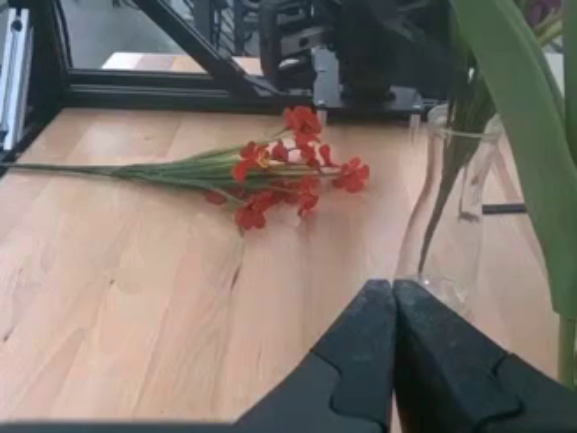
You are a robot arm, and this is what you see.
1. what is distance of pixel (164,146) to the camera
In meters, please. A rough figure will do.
0.60
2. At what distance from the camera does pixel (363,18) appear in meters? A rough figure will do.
0.32
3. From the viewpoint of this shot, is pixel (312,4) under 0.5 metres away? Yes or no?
Yes
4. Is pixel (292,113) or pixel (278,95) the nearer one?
pixel (292,113)
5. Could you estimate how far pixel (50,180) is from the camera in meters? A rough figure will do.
0.54
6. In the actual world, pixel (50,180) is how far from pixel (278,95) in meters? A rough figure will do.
0.26
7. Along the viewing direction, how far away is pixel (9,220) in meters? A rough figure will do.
0.49
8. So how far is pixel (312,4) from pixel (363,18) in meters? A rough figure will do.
0.03
